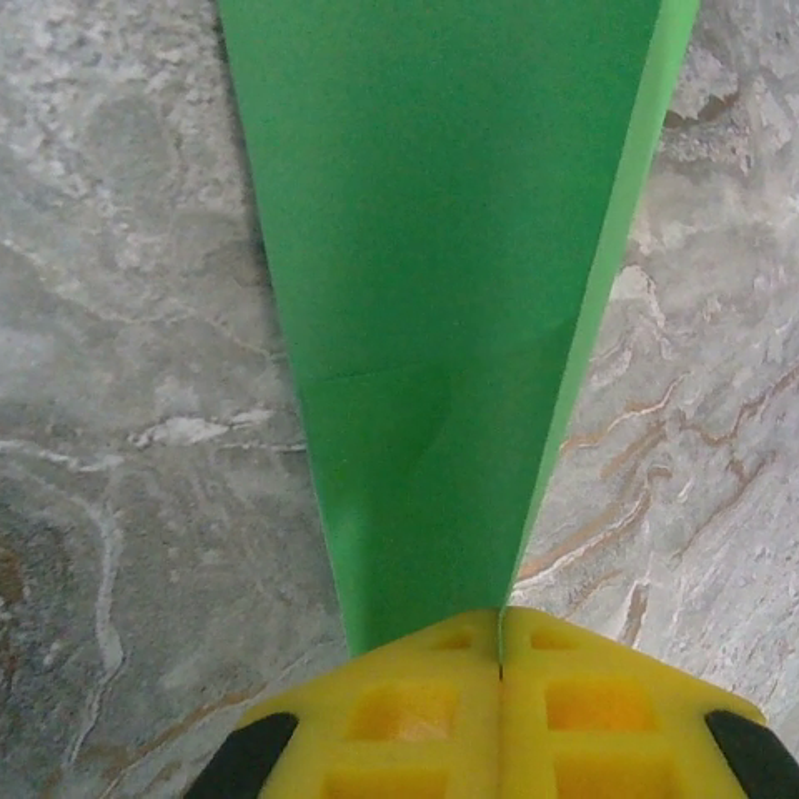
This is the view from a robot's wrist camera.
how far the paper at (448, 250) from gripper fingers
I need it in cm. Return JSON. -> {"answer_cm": 5.6}
